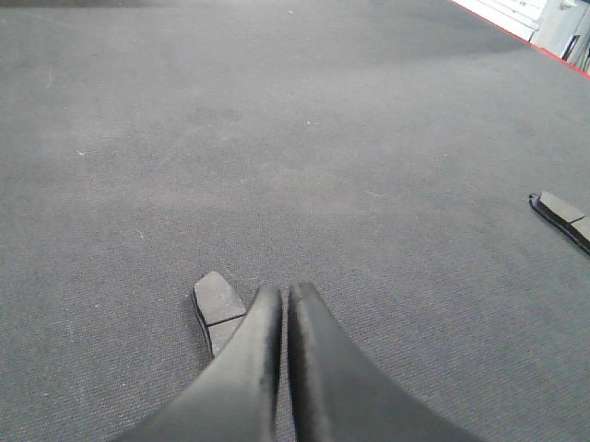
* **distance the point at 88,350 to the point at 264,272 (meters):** 0.149
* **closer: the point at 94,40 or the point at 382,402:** point at 382,402
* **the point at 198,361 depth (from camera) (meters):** 0.332
